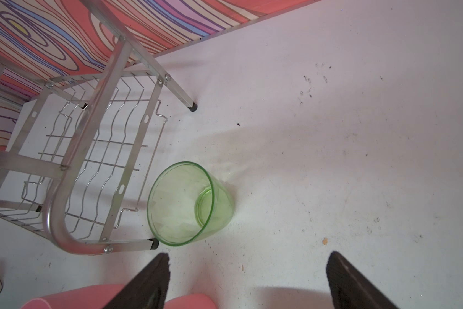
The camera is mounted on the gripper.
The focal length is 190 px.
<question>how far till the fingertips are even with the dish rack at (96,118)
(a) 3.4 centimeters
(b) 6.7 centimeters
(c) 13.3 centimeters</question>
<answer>(c)</answer>
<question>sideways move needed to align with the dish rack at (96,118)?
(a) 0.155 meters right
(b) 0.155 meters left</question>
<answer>(b)</answer>
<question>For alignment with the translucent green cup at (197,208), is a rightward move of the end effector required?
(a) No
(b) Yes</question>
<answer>(a)</answer>
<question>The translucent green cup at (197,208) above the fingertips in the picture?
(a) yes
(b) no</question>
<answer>(a)</answer>
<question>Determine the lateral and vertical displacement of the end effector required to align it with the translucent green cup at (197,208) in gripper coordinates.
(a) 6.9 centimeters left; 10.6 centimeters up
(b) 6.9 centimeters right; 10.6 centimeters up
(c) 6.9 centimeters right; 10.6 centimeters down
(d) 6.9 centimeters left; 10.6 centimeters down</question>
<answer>(d)</answer>
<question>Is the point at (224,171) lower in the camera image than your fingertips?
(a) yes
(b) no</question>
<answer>(b)</answer>
